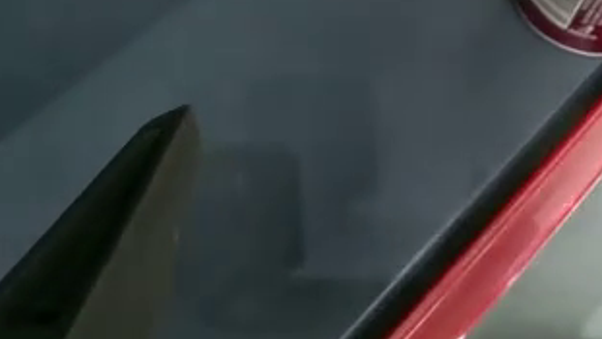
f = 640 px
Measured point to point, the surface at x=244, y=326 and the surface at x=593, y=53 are 17 cm apart.
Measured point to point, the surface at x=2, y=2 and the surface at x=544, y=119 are 21 cm apart.
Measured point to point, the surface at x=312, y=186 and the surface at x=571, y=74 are 11 cm apart.
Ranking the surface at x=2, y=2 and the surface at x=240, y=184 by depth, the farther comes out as the surface at x=2, y=2.
